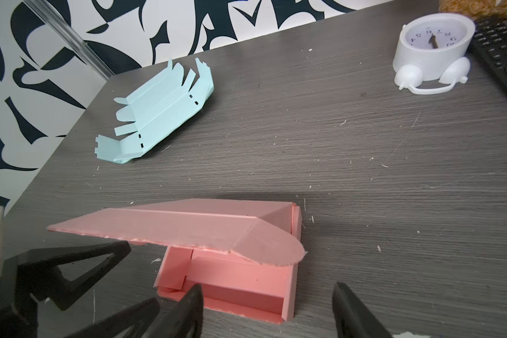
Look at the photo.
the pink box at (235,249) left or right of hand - left
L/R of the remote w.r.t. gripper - right
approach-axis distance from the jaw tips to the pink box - 1 centimeter
